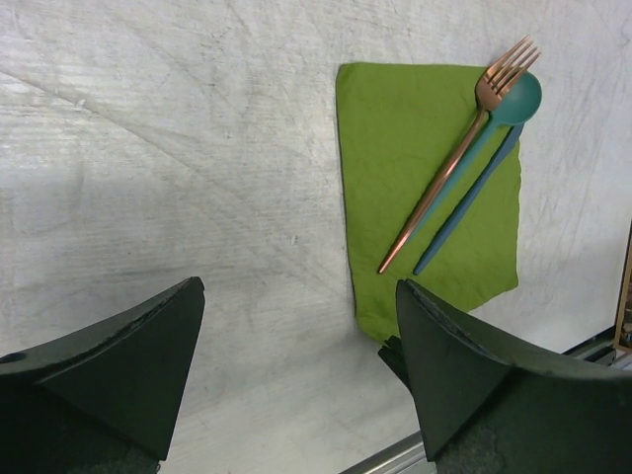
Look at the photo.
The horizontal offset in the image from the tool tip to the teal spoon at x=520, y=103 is 17 cm to the right.
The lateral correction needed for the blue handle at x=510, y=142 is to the right.
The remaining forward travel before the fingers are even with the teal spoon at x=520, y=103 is 20 cm.
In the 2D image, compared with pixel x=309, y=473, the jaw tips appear higher.
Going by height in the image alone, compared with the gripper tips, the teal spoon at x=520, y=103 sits higher.
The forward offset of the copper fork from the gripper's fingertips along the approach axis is 22 cm.
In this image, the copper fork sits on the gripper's right.
